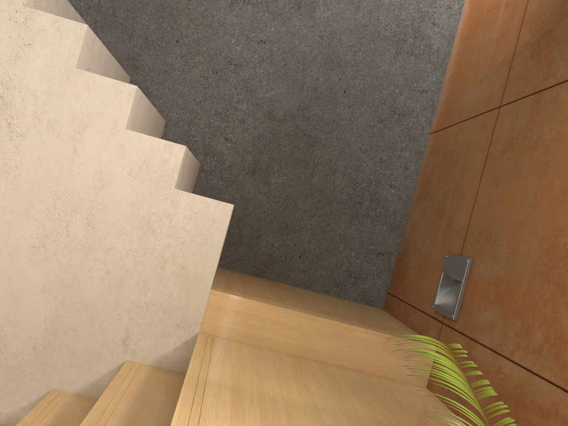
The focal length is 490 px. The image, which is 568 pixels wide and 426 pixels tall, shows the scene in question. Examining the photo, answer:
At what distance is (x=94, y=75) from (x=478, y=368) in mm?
1843

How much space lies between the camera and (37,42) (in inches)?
76.7

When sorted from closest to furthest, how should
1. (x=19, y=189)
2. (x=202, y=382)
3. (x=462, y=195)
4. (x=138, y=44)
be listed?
(x=202, y=382), (x=19, y=189), (x=462, y=195), (x=138, y=44)

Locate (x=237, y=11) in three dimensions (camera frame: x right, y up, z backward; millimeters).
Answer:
(-265, 1152, -2817)

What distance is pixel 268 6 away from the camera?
2833 mm

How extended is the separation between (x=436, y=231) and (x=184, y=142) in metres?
1.45

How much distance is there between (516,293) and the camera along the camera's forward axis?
1.66 metres

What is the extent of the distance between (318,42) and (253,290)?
150cm

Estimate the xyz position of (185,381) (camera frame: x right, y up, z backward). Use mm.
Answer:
(-287, -493, -1436)

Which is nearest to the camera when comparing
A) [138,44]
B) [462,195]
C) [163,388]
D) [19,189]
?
[163,388]

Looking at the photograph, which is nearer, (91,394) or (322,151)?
(91,394)

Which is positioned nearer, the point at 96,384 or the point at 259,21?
the point at 96,384

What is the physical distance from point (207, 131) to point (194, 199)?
2.94 feet

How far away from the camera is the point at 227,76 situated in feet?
9.23

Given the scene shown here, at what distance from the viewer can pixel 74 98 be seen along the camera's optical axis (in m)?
1.96

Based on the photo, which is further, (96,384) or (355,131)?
(355,131)

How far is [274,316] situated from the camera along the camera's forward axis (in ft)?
6.72

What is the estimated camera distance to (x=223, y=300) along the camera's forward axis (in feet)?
6.64

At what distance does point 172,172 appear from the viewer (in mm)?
2003

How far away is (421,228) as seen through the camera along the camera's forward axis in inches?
104

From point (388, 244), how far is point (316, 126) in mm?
816

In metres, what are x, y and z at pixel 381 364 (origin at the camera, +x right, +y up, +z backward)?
(0.42, -0.64, -2.09)

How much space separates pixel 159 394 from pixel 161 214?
2.26ft
